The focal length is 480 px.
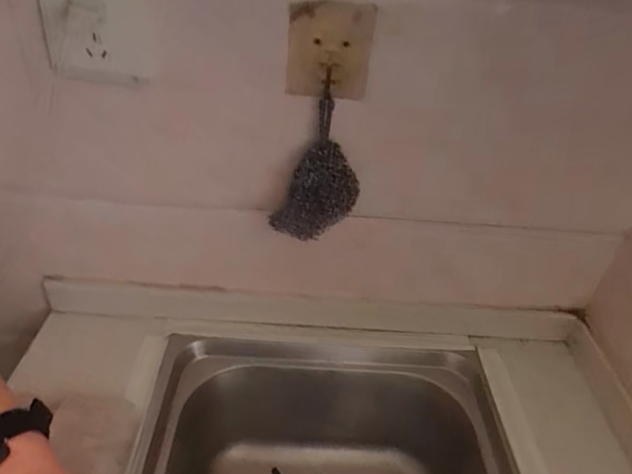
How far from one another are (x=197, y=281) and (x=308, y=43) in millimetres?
318

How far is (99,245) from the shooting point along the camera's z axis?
551mm

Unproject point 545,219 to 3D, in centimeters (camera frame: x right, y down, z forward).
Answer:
(26.3, -2.1, 54.7)

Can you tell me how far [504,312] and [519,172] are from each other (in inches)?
8.77

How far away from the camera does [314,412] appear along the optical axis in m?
0.63

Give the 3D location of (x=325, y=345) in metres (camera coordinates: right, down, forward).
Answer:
(0.011, 0.136, 0.602)

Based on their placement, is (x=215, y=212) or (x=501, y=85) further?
(x=215, y=212)

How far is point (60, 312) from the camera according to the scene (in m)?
0.60

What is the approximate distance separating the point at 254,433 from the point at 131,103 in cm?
43.5

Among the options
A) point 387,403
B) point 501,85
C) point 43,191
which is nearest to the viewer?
point 501,85

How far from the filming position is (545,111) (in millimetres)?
410

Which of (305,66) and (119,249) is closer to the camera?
(305,66)

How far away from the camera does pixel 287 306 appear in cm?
61.1

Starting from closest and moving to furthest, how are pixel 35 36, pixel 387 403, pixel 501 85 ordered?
1. pixel 501 85
2. pixel 35 36
3. pixel 387 403

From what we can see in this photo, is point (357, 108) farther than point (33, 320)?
No

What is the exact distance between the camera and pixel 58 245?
21.94 inches

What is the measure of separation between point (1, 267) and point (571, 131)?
2.141 ft

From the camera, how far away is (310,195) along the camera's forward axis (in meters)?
0.46

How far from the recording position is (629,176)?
0.54 metres

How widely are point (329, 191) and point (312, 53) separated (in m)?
0.13

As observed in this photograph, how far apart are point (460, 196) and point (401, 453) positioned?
0.35 m

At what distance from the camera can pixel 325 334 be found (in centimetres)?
61.9

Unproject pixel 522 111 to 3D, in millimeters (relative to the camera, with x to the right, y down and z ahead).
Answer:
(172, -105, 399)
